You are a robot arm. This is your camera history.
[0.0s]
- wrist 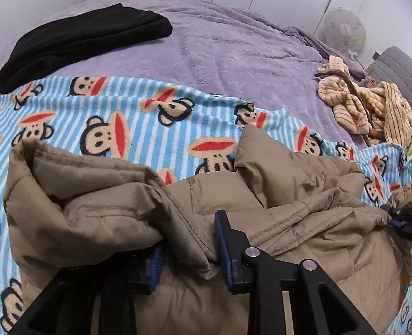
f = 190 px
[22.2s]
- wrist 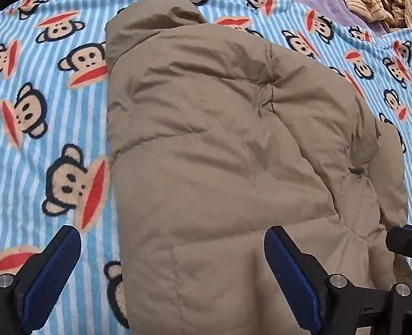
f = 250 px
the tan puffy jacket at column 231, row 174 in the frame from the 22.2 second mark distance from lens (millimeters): 155
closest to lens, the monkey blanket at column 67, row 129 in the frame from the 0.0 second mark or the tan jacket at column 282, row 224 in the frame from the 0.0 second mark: tan jacket
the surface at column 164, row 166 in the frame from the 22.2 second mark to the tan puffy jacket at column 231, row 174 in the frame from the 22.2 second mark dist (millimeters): 42
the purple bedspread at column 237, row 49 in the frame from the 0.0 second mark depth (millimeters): 485
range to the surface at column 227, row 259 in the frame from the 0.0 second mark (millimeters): 74
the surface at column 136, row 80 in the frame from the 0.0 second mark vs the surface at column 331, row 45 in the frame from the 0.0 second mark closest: surface at column 136, row 80 in the frame from the 0.0 second mark
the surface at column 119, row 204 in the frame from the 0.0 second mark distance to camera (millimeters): 65
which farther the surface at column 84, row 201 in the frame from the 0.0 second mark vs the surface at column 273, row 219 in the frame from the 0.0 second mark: surface at column 273, row 219 in the frame from the 0.0 second mark
